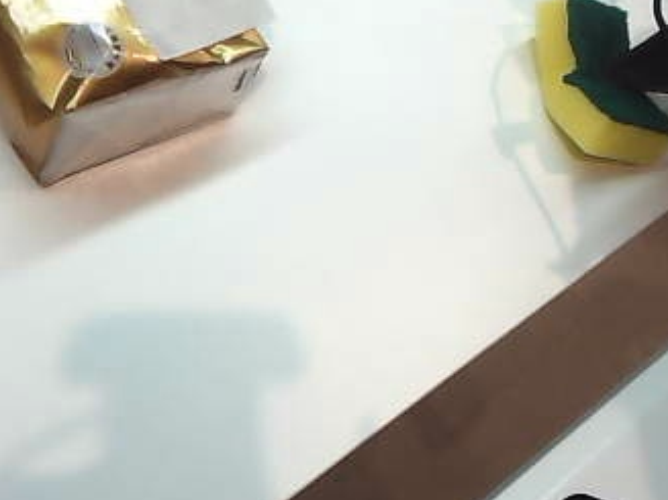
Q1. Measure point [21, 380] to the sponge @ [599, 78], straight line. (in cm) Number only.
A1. 35.2

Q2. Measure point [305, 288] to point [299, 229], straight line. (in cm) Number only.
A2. 3.0

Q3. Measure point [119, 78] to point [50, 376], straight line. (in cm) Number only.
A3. 11.9

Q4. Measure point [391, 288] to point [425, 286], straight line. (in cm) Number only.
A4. 1.9

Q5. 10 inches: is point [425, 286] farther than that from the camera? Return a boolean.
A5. true

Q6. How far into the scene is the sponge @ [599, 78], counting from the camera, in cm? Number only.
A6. 53.2

